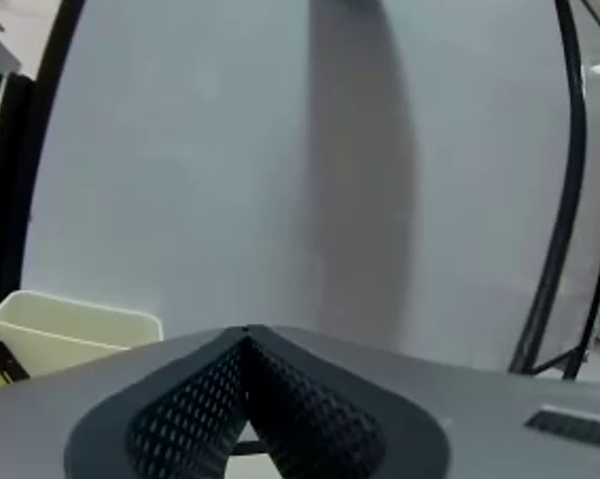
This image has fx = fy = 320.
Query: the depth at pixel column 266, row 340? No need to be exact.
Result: 0.11m.
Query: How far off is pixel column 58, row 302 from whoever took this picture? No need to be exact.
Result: 0.21m.
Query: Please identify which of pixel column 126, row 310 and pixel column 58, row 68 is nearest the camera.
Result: Pixel column 58, row 68.
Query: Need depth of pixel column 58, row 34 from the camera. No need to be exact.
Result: 0.17m.
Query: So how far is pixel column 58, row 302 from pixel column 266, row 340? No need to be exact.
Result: 0.21m.
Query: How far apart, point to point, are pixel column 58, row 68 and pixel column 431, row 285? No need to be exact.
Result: 0.44m.
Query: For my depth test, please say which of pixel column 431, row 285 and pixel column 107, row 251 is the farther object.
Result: Pixel column 431, row 285.
